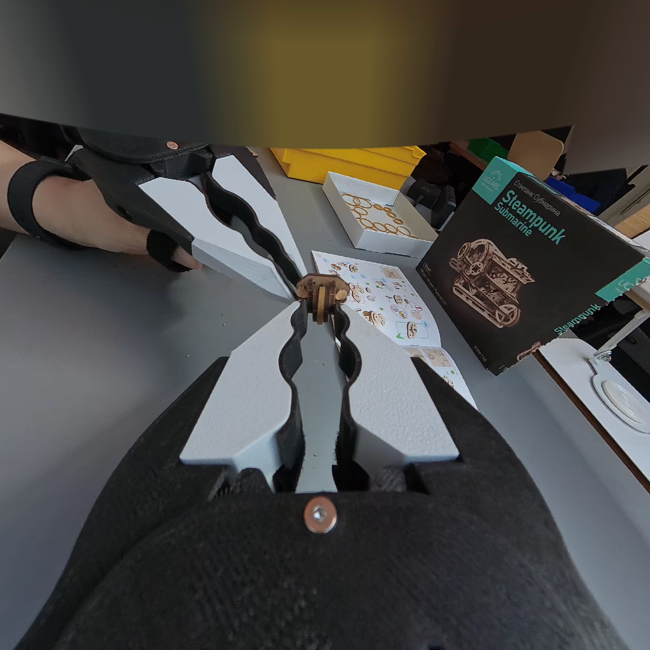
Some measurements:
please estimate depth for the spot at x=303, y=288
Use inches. 6
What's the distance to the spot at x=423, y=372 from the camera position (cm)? 9
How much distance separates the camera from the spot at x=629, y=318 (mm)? 999
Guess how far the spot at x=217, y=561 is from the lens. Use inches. 2
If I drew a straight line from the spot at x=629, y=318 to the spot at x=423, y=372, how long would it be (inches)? 56
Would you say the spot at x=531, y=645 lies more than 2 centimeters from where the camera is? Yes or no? Yes
